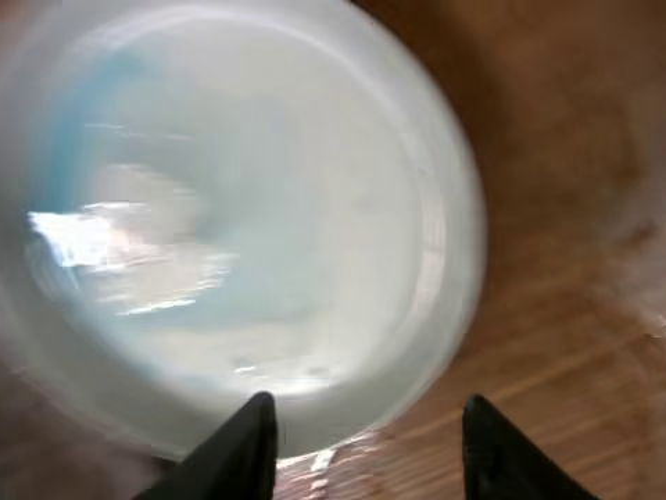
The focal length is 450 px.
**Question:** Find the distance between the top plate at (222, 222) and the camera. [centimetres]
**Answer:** Roughly 18.6 centimetres

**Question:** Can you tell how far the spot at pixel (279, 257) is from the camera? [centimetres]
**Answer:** Roughly 18.7 centimetres

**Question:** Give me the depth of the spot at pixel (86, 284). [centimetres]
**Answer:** Roughly 20.2 centimetres

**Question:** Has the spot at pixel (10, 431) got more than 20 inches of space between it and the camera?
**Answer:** No

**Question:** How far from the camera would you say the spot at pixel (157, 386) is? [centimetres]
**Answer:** Roughly 20.7 centimetres

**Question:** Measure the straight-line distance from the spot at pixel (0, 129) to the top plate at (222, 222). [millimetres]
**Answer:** Roughly 101 millimetres

